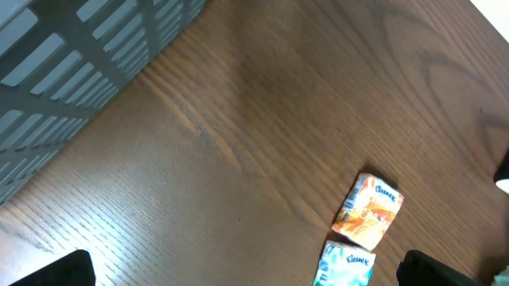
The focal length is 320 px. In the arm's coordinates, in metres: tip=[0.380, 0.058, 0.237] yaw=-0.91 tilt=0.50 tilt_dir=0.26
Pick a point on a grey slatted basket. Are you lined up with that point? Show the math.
Grey slatted basket: at (37, 81)
Where the gripper would land: (192, 190)
Error right in the picture ≈ -0.077 m
Error up in the picture ≈ 0.067 m
Picture right, in the arm's axes = (cos(yaw), sin(yaw)) = (cos(-0.91), sin(-0.91)) = (0.614, -0.790)
Picture up, in the arm's axes = (-sin(yaw), cos(yaw)) = (0.790, 0.614)
Move = error right * picture right + error up * picture up = -0.077 * (0.614, -0.790) + 0.067 * (0.790, 0.614) = (0.006, 0.102) m
Target = tip + move = (0.380, 0.058) + (0.006, 0.102) = (0.386, 0.160) m
Distance to move = sqrt(0.006^2 + 0.102^2) = 0.102 m
Lined up (within 0.02 m)? 0.102 >= 0.02, so no
